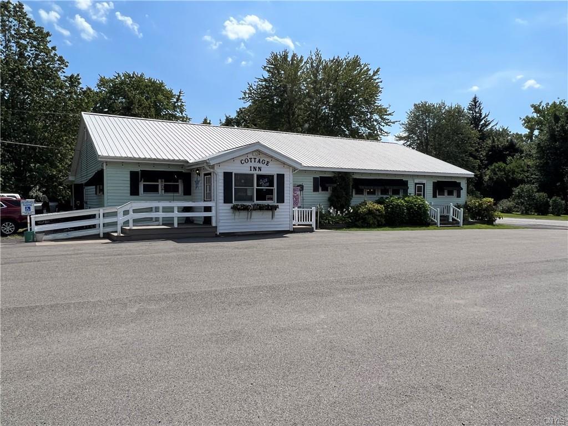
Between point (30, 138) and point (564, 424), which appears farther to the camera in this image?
point (30, 138)

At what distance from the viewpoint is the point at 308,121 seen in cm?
4197

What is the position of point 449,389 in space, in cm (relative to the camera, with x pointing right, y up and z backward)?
(137, -146, -335)

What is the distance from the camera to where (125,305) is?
566 centimetres

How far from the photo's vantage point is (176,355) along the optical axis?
3.93 metres

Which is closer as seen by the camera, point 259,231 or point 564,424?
point 564,424

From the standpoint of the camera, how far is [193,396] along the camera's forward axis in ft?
10.4

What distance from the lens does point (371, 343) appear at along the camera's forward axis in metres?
4.33

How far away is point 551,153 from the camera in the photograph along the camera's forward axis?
133 ft

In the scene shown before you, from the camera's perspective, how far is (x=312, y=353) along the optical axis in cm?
405

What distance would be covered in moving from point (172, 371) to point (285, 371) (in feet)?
3.28

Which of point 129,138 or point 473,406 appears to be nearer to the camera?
point 473,406

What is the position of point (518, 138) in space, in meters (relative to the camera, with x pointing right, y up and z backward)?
(35.93, 11.44, -62.00)

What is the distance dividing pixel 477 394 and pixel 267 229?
13579mm

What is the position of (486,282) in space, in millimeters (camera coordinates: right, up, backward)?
(3729, -1274, -7457)

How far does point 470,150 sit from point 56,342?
179 feet

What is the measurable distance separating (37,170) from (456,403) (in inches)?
1182

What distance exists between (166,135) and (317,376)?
1863cm

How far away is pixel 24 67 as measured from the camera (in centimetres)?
2700

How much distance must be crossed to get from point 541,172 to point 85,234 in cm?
4292

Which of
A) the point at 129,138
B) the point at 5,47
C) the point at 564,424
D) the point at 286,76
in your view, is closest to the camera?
the point at 564,424

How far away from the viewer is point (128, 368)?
364cm

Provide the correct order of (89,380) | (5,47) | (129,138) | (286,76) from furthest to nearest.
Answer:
(286,76), (5,47), (129,138), (89,380)
